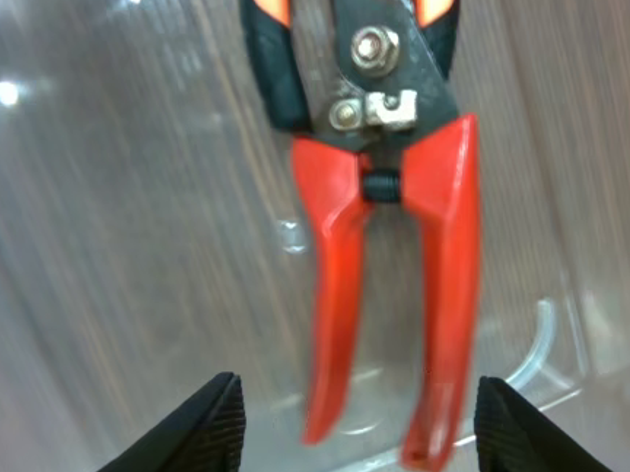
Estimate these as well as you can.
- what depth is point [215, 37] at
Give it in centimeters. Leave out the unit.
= 13.4
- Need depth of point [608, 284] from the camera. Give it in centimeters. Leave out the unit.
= 15.4
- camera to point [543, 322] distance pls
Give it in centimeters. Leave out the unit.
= 15.6
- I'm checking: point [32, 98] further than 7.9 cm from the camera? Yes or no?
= Yes
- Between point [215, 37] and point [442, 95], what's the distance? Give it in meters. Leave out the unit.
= 0.066
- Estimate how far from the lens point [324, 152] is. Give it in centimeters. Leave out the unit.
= 12.3
